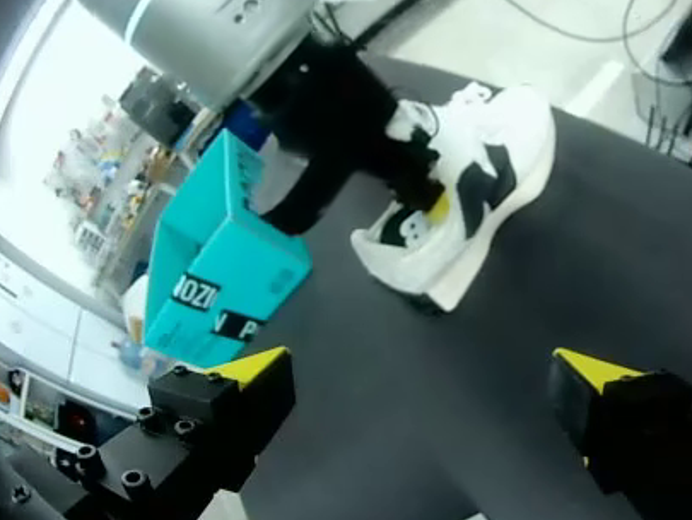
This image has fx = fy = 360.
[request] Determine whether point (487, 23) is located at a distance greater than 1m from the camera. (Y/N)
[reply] Y
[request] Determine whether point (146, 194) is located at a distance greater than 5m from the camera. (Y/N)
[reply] N
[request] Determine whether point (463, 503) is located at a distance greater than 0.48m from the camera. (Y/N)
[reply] N
